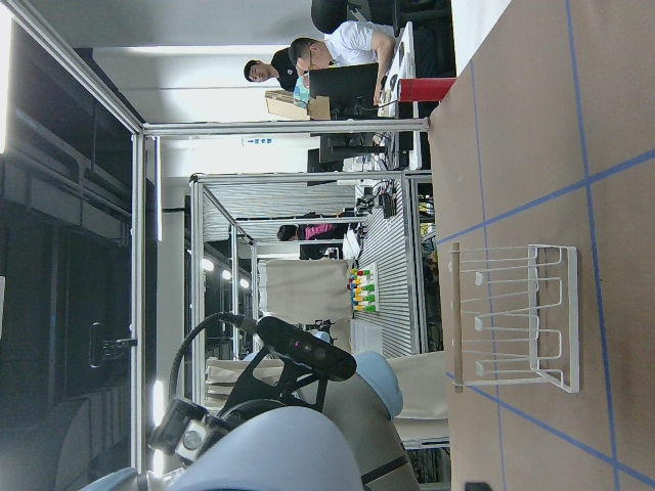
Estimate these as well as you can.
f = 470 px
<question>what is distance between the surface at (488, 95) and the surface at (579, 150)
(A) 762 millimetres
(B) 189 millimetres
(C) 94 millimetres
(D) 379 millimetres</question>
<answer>D</answer>
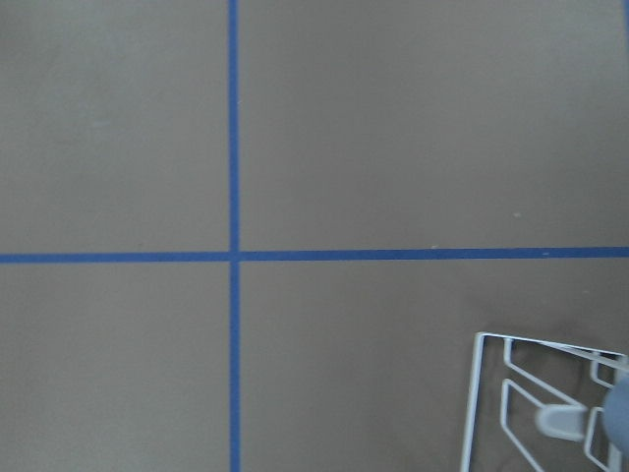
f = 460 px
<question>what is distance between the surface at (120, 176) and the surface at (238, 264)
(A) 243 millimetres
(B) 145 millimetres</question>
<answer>B</answer>
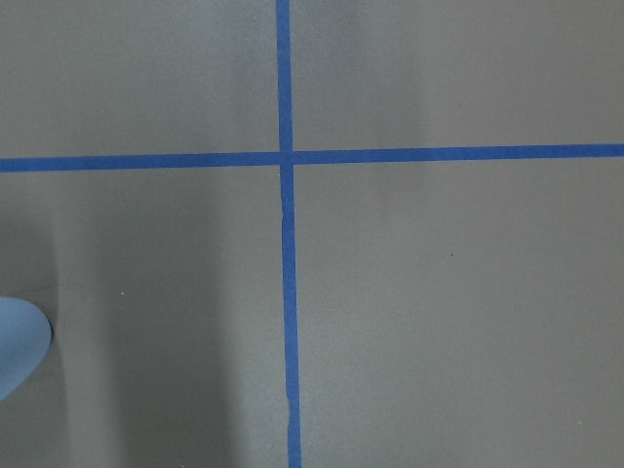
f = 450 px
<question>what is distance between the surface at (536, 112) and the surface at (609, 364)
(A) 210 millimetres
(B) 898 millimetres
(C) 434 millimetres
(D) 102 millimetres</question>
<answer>A</answer>
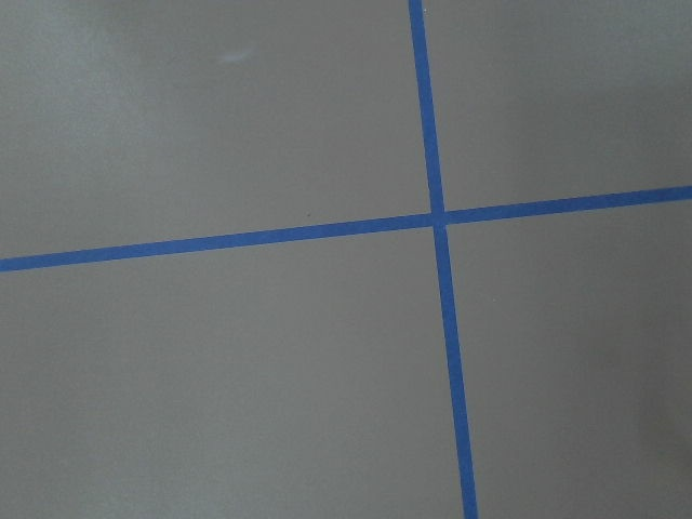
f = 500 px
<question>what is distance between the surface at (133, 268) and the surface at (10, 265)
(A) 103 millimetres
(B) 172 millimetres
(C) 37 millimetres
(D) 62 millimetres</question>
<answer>A</answer>
